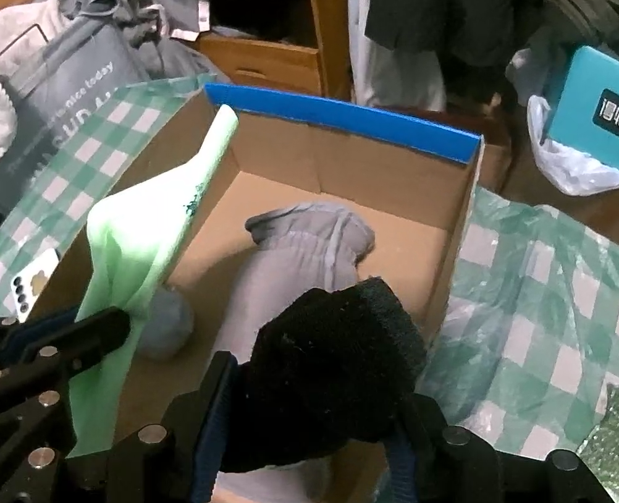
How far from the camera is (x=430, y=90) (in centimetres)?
72.7

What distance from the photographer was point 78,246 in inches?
8.86

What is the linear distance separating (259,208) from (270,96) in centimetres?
11.3

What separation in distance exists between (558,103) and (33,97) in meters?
0.695

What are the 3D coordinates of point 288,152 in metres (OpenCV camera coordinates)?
(-0.018, -0.084, 0.317)

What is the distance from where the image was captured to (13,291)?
1.111 feet

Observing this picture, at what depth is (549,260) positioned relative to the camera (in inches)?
10.50

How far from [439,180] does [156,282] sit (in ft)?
0.661

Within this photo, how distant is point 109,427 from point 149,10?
928 mm

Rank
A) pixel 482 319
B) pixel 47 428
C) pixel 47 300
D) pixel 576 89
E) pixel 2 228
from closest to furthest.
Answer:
pixel 47 428, pixel 47 300, pixel 482 319, pixel 576 89, pixel 2 228

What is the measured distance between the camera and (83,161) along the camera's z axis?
429mm

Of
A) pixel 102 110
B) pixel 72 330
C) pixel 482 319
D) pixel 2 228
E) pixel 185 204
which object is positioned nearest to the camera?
pixel 72 330

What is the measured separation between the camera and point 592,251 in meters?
0.264

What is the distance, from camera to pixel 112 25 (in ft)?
1.502

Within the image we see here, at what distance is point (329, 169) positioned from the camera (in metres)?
0.311

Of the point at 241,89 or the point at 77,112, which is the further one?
the point at 77,112

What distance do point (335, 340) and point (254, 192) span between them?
28.9 cm

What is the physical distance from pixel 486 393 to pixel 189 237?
0.279m

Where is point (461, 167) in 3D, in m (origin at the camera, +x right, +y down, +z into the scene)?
(0.102, -0.057, 0.237)

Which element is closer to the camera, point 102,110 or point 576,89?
point 576,89

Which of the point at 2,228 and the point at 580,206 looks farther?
the point at 580,206

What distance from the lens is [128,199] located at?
17.0 centimetres

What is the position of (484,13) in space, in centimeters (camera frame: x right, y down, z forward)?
(23.2, -31.9, 39.7)
